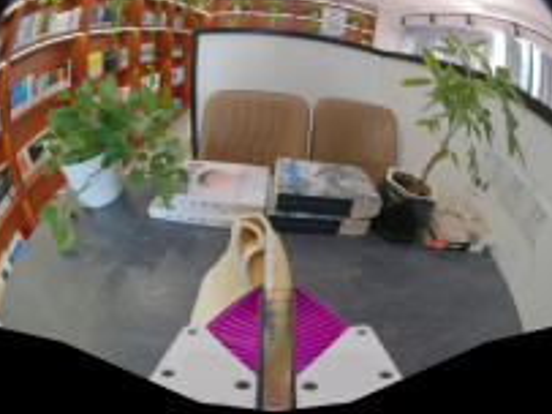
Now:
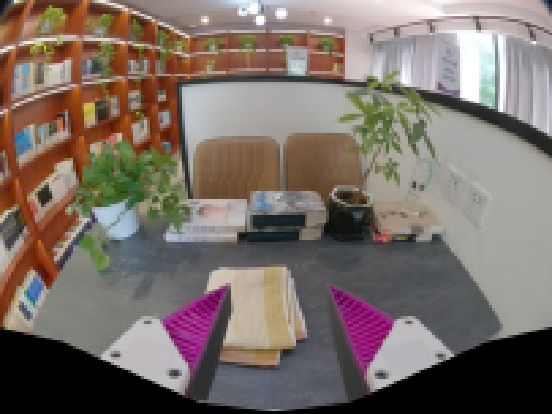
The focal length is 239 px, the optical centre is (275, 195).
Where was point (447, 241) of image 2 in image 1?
[496, 255]
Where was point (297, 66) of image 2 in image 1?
[332, 29]
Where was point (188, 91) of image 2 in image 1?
[206, 39]
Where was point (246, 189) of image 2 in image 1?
[263, 155]
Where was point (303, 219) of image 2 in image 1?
[349, 206]
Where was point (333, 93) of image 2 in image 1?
[370, 62]
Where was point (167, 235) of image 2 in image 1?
[151, 209]
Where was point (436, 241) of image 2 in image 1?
[485, 253]
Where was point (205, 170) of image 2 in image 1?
[215, 126]
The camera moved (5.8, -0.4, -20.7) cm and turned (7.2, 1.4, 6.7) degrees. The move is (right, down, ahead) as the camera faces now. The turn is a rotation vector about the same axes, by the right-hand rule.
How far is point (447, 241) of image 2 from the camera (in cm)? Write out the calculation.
In image 1: (496, 255)
Lens distortion: too large to triangulate
Depth ≈ 61.7 cm
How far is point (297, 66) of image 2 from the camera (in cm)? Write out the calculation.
In image 1: (332, 29)
Lens distortion: too large to triangulate
Depth ≈ 151.5 cm
